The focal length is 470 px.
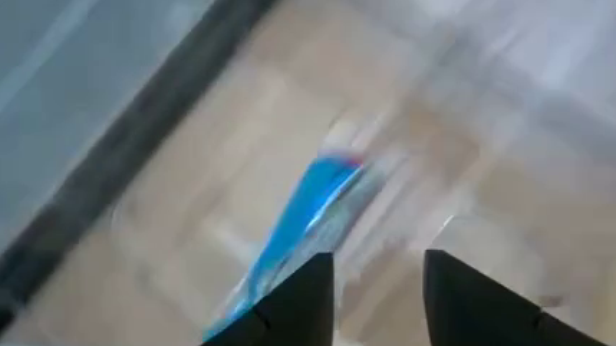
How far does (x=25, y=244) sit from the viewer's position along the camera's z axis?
25.3cm

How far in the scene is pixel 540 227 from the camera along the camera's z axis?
0.233m

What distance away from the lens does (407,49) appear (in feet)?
0.876

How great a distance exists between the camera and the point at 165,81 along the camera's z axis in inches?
10.70

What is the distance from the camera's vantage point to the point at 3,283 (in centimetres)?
25.2

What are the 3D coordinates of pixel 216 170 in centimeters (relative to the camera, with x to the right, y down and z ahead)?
(-5.2, -0.1, 26.8)

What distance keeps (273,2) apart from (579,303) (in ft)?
0.777

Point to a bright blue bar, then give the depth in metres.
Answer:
[308, 208], 0.227 metres

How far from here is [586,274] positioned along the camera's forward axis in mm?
225

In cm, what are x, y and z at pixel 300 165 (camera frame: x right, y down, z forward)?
(-0.4, -0.4, 26.1)

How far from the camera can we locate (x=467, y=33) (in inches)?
10.41

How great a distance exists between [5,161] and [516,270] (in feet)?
0.957

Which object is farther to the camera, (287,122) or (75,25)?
(75,25)

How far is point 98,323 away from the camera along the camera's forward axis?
0.254 metres

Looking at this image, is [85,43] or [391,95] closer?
[391,95]

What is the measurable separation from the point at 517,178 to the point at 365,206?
0.081 metres

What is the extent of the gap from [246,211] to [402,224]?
0.086 metres
